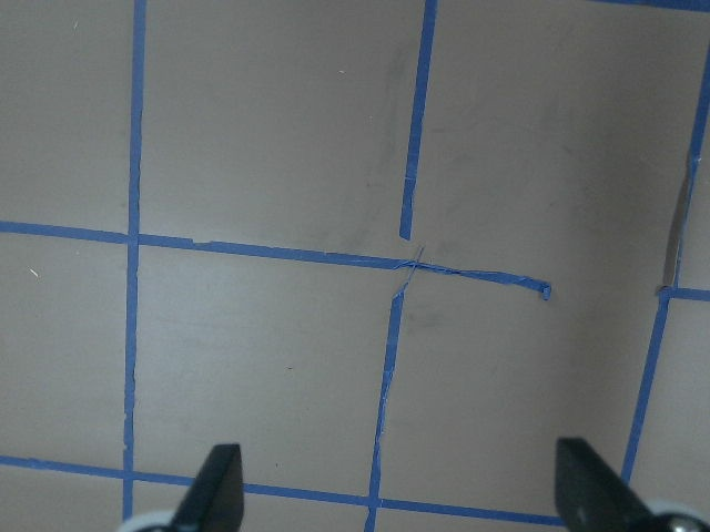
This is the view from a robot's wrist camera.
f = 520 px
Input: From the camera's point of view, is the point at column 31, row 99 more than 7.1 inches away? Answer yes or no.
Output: yes
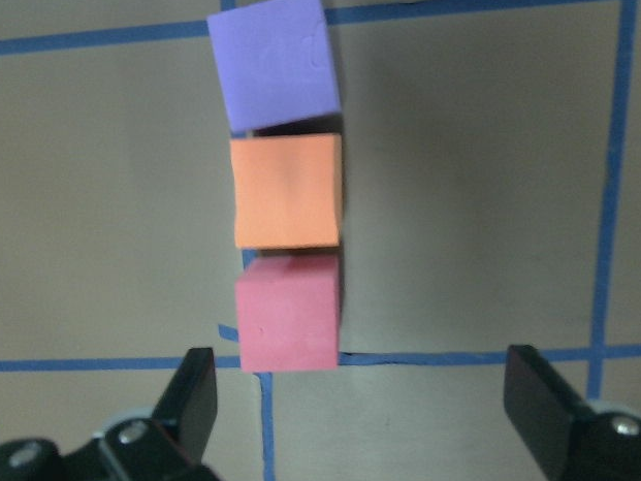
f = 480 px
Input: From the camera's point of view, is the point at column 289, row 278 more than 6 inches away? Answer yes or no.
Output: yes
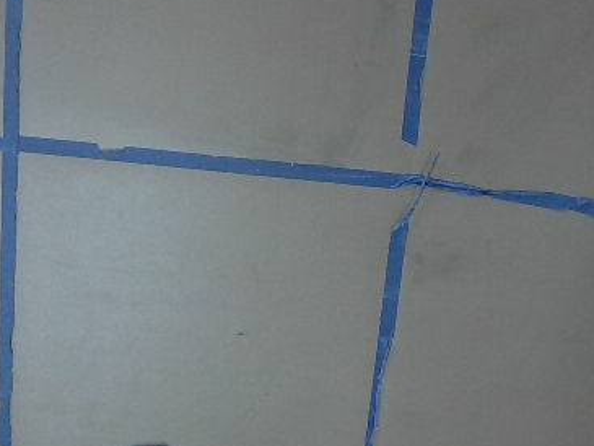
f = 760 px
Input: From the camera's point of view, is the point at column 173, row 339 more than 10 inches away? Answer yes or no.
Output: yes
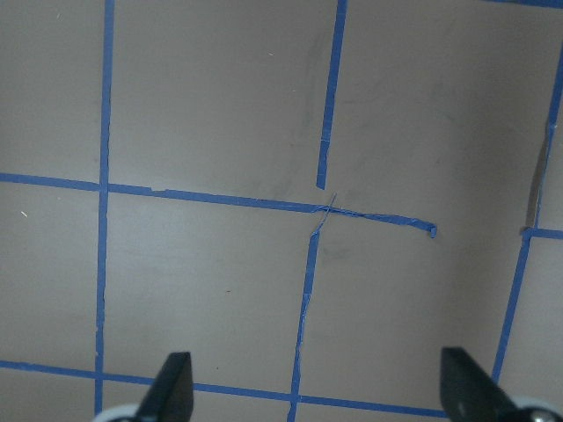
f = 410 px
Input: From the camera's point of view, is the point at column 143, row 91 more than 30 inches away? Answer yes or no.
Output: no
